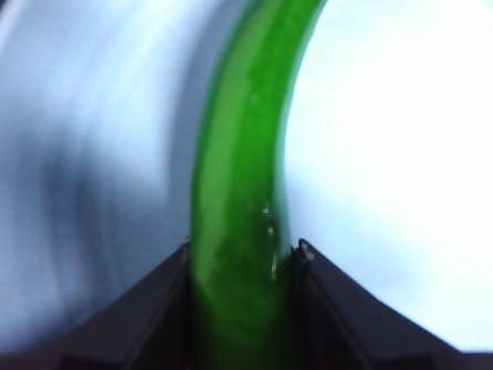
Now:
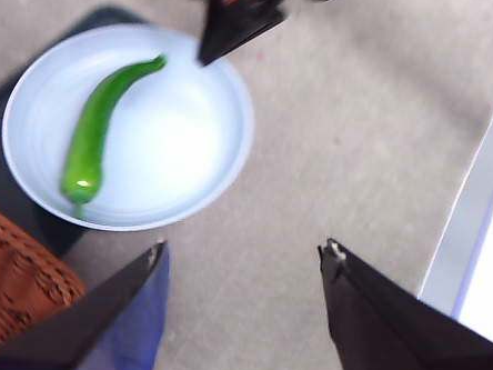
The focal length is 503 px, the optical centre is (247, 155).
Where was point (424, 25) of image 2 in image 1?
out of view
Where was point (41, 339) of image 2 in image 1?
on the gripper
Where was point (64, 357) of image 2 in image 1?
on the gripper
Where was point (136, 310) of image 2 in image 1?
on the gripper
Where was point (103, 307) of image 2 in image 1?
on the gripper
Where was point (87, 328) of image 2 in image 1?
on the gripper
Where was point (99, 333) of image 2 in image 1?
on the gripper
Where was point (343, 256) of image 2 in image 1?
on the gripper
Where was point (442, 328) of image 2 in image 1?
on the gripper
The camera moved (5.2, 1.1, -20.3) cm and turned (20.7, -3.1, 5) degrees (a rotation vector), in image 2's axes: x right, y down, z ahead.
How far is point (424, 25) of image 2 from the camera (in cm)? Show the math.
In image 1: out of view, so can't triangulate
Depth ≈ 61.5 cm
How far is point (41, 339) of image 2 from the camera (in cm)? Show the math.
In image 1: it moves with the camera, so can't triangulate
Depth ≈ 8.3 cm
